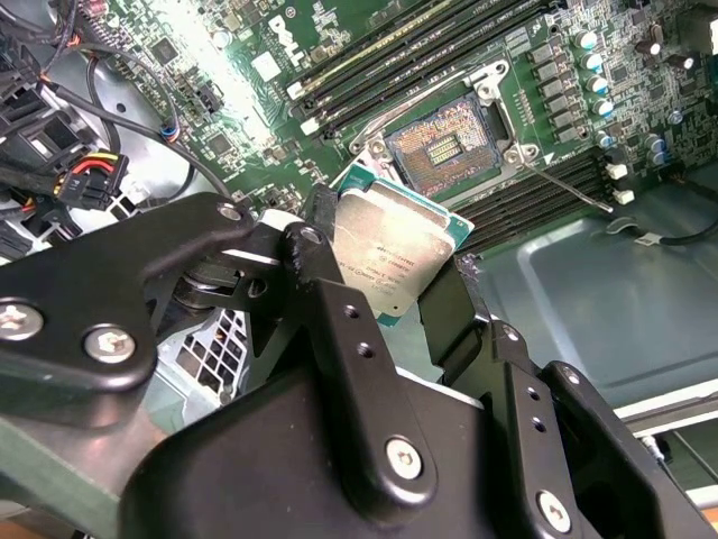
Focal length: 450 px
farther from camera (point [389, 359] vs point [301, 224]) = Point [301, 224]
point [226, 399] depth estimate = 0.315m
farthest of point [21, 58] and point [223, 400] = Point [223, 400]
depth to point [169, 273] = 0.087m
point [128, 99] camera distance = 0.272m
point [128, 99]–point [169, 273] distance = 0.237m
